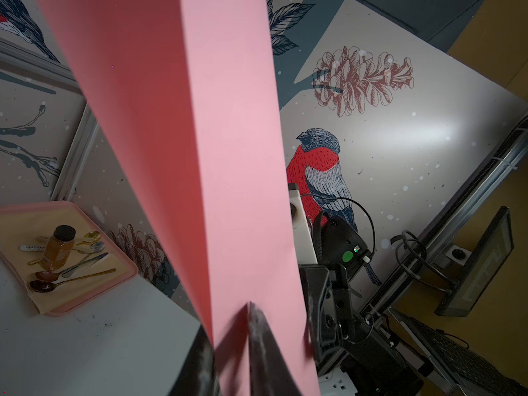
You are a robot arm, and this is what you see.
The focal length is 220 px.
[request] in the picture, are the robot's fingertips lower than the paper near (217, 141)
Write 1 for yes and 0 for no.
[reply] 1
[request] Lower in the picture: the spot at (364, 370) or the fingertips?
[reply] the spot at (364, 370)
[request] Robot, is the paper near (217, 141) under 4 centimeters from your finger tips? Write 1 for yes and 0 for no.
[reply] 0
